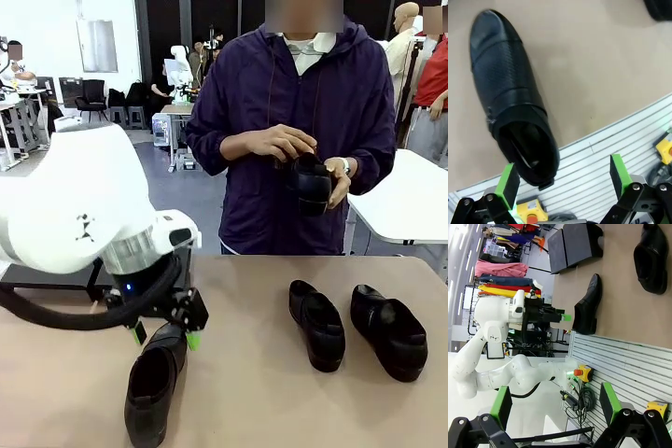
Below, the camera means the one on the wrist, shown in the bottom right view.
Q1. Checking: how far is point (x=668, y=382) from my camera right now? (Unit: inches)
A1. 20.6 inches

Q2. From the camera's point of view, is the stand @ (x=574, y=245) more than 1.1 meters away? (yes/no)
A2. no

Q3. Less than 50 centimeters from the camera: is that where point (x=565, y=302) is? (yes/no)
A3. no

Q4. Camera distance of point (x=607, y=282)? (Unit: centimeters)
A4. 67.1 centimeters

